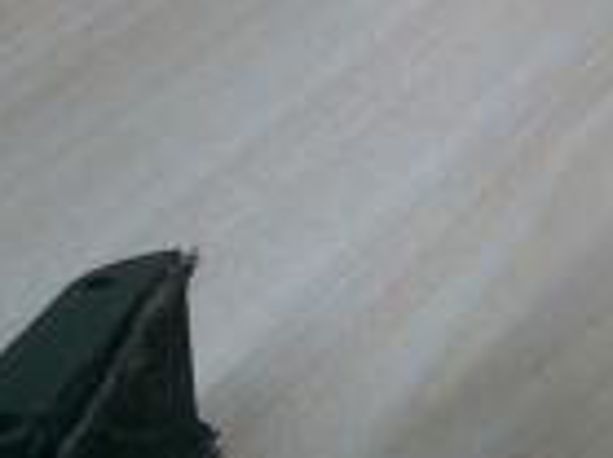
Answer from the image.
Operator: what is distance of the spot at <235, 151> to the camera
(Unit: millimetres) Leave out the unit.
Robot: 135
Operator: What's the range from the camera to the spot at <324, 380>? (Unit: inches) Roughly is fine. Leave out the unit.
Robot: 5
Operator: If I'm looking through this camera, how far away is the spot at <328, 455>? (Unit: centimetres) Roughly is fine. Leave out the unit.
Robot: 12
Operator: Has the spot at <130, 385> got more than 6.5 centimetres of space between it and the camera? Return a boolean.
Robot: true
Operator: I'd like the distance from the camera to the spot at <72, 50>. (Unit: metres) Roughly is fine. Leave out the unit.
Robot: 0.14
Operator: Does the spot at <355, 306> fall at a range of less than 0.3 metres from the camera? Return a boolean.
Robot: true
